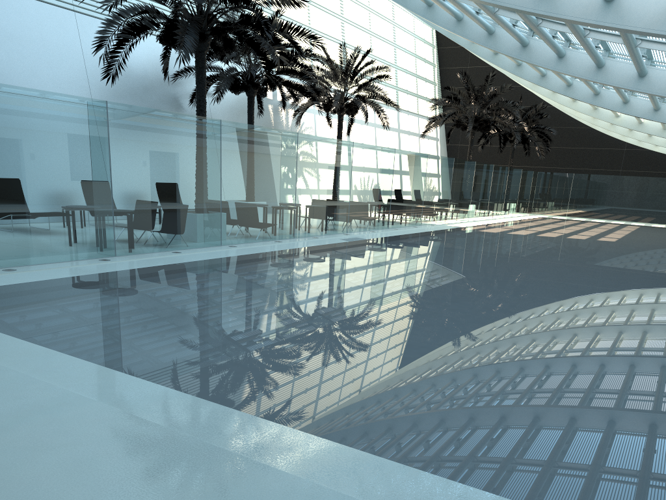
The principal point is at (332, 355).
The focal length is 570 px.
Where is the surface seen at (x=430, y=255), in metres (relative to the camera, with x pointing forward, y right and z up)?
(13.70, 2.36, 2.42)

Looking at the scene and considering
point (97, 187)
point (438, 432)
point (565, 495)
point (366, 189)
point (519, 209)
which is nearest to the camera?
point (565, 495)

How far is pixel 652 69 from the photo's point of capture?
12845 millimetres

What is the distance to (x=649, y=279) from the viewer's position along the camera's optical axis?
1192 centimetres

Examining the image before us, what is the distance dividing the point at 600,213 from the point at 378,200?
22.4m

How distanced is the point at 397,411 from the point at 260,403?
1050 mm

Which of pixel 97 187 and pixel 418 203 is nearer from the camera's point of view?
pixel 97 187

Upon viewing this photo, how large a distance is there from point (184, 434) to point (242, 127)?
34.7 feet

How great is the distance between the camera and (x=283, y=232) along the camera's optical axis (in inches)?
577

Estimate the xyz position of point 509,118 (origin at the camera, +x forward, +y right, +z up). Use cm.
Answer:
(2761, 860, 1152)

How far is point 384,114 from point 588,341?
20.3 metres

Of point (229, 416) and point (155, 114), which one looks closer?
point (229, 416)

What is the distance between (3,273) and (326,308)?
4.88m

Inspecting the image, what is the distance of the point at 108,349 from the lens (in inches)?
213

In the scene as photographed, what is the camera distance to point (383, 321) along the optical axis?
7092 millimetres

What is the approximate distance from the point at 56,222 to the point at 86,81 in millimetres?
9480

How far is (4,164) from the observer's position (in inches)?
333

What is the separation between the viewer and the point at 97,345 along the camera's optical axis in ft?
18.0

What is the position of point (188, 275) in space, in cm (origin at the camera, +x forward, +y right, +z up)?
(937, -238, 133)

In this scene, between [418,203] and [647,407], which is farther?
[418,203]

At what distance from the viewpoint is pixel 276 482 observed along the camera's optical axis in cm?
317

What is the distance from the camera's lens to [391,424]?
4.11 metres

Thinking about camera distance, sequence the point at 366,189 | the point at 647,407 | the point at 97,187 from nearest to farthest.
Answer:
the point at 647,407, the point at 97,187, the point at 366,189
